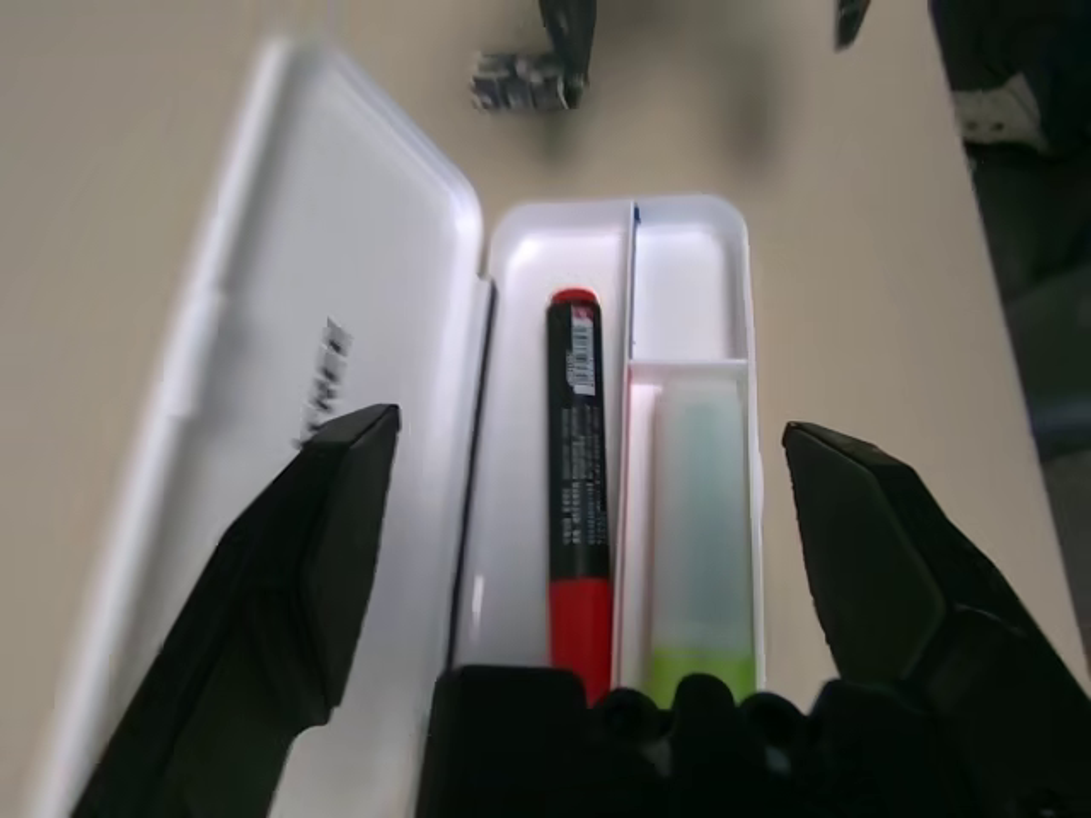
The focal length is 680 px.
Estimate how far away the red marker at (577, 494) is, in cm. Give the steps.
Actual span ≈ 1.6 cm
Edge pixels: (550, 494), (606, 494)
Span in the image = 606 - 550 = 56 px
Distance from the camera = focal length × actual span / span in the image = 680 × 1.6 / 56 = 19.4 cm
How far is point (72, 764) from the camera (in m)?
0.115
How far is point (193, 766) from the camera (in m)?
0.063
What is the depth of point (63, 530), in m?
0.234
